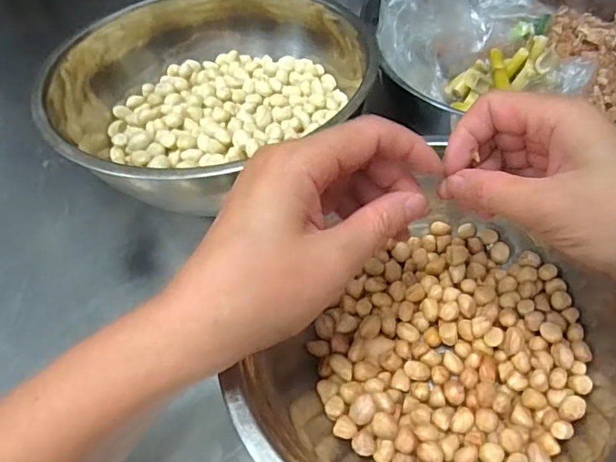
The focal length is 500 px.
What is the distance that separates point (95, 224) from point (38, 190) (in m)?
0.061

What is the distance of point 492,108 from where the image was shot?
0.229 m

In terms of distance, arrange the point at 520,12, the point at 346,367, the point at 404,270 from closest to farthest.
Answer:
the point at 346,367, the point at 404,270, the point at 520,12

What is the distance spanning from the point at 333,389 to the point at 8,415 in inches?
5.54

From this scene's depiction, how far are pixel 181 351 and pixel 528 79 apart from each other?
0.347 m

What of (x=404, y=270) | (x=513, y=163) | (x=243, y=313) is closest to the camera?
(x=243, y=313)

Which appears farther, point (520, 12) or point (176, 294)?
point (520, 12)

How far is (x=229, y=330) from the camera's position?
0.201 m

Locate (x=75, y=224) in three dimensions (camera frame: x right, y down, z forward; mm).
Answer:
(-166, -7, 414)

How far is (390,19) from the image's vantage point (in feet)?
1.273

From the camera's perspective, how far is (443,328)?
0.958 ft

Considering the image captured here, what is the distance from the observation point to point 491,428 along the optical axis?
249mm

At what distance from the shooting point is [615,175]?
18.5 cm

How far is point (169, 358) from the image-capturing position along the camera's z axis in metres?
0.202

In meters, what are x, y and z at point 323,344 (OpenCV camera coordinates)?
(0.012, 0.065, 0.299)

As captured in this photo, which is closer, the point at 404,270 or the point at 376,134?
the point at 376,134

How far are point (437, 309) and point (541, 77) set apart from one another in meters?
0.227

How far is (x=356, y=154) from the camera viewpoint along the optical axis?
21.7 centimetres

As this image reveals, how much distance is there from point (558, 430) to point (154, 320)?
196mm

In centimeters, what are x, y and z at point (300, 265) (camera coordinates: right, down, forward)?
(-0.1, 1.3, 20.1)

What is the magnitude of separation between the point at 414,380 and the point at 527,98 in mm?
167

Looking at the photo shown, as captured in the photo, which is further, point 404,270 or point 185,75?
point 185,75

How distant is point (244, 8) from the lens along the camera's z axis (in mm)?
459
